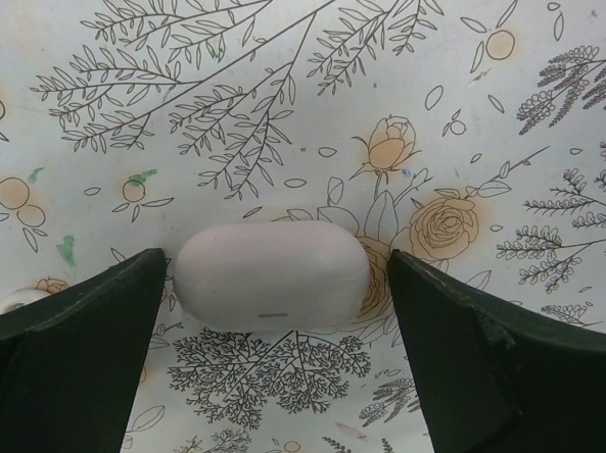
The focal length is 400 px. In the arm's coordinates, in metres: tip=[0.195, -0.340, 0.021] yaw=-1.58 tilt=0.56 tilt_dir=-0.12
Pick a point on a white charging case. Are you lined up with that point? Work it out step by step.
White charging case: at (269, 274)
Going straight down, the gripper lands at: (276, 260)
Gap right in the picture ~ -0.004 m
Gap up in the picture ~ 0.003 m
Picture right, in the arm's axes = (cos(yaw), sin(yaw)) = (cos(-1.58), sin(-1.58)) = (-0.009, -1.000)
Picture up, in the arm's axes = (-sin(yaw), cos(yaw)) = (1.000, -0.009)
Move = gap right * picture right + gap up * picture up = -0.004 * (-0.009, -1.000) + 0.003 * (1.000, -0.009) = (0.003, 0.004) m
Target = tip + move = (0.195, -0.340) + (0.003, 0.004) = (0.198, -0.336) m
Distance to move = sqrt(0.003**2 + 0.004**2) = 0.005 m
Lined up (within 0.02 m)? 0.005 < 0.02, so yes
